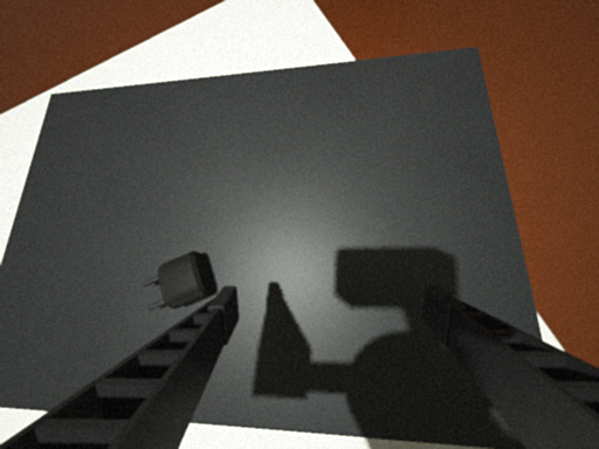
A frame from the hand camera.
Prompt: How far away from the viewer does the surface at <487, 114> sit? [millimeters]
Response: 187

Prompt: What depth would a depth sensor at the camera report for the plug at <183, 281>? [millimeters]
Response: 164

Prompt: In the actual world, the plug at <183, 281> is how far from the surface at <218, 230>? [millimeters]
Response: 48

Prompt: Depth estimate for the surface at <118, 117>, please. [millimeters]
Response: 235

